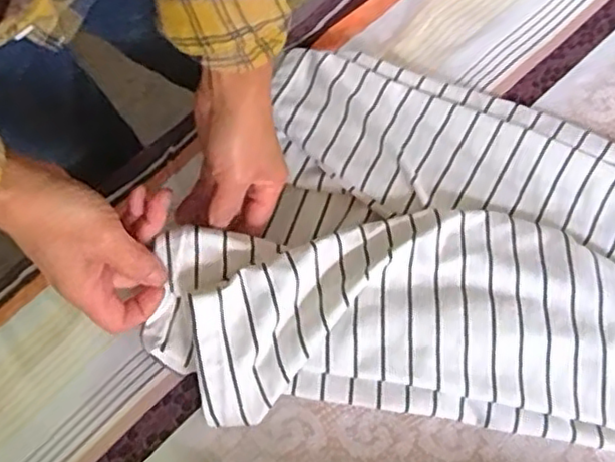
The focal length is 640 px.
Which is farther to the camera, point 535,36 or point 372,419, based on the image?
point 535,36

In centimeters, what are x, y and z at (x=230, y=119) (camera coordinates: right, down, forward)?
(-5.1, -7.7, 44.1)

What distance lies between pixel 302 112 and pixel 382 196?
104mm

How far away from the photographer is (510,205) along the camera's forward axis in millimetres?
497

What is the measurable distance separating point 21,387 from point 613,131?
20.62 inches

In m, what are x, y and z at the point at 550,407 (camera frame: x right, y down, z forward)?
(0.176, 0.127, 0.456)

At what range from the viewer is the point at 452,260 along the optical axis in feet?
1.55

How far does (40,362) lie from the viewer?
532 millimetres

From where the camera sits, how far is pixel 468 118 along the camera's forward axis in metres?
0.54

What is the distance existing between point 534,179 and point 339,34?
235 mm

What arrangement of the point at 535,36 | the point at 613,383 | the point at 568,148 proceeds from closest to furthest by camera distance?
the point at 613,383, the point at 568,148, the point at 535,36

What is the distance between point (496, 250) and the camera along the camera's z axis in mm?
472

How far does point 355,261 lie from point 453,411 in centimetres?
13.1

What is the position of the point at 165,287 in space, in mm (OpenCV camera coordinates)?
(-98, 39, 467)

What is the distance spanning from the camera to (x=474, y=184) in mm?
510

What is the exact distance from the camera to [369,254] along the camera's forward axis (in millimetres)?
486

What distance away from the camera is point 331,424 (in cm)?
47.2

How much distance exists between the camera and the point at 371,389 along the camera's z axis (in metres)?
0.47

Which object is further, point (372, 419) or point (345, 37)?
point (345, 37)

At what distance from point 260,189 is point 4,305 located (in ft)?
0.82

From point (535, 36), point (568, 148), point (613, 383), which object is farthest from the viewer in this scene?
point (535, 36)

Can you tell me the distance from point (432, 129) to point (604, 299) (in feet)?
0.63
